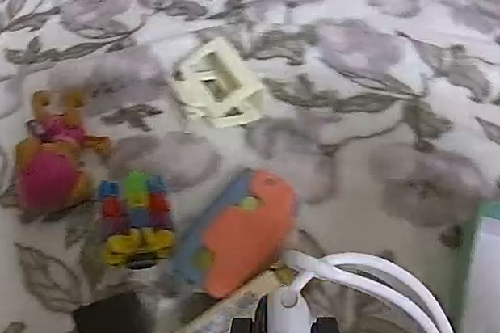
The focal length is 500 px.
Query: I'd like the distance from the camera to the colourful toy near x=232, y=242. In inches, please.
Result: about 9.5 in
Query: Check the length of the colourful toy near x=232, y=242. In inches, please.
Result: about 2.8 in
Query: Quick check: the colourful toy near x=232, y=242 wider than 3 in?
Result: nope
